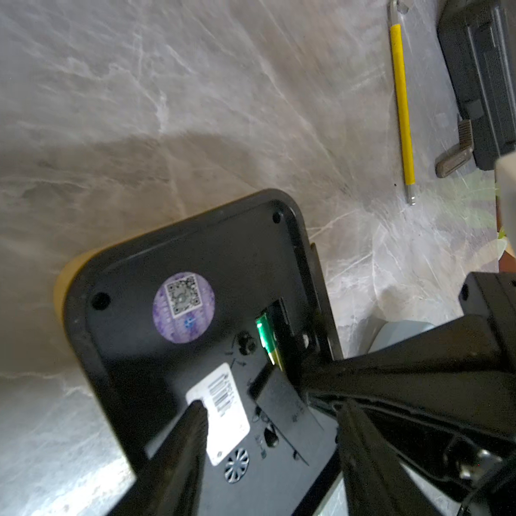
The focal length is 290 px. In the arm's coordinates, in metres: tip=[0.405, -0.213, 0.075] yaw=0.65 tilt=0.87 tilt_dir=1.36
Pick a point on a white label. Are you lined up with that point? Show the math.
White label: pixel (229, 427)
Going straight down, the gripper lands at: (230, 395)
Offset right in the image ~ 0.000 m
Offset up in the image ~ -0.012 m
Image right, in the arm's axes = (cos(yaw), sin(yaw)) = (cos(0.65), sin(0.65)) = (0.796, 0.605)
Image up, in the arm's axes = (-sin(yaw), cos(yaw)) = (-0.605, 0.796)
Move = offset right * image right + offset up * image up = 0.000 * (0.796, 0.605) + (-0.012) * (-0.605, 0.796) = (0.007, -0.010) m
Target = tip + move = (0.405, -0.213) + (0.007, -0.010) = (0.412, -0.223) m
Length of the move = sqrt(0.007**2 + (-0.010)**2) = 0.012 m
Lined up (within 0.02 m)? 0.012 < 0.02, so yes
